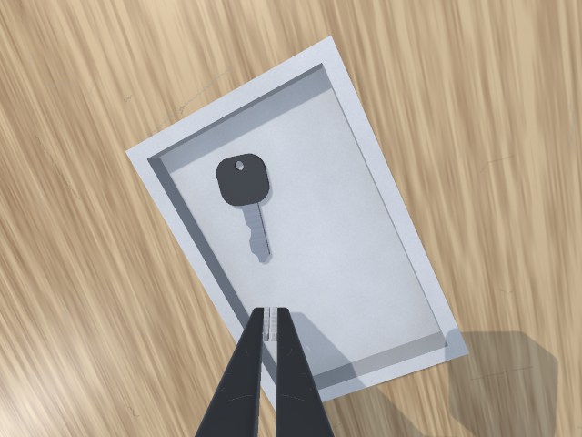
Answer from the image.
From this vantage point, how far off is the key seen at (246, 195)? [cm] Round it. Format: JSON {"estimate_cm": 15}
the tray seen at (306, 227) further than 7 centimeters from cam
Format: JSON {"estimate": true}
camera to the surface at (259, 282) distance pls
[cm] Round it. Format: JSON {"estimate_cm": 16}
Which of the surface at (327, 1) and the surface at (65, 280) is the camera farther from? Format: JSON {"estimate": "surface at (65, 280)"}
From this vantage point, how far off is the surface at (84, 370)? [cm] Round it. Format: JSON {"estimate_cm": 19}
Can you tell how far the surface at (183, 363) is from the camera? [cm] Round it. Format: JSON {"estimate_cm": 18}
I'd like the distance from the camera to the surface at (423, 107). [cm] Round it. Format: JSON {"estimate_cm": 14}
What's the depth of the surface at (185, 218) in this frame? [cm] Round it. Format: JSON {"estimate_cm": 15}
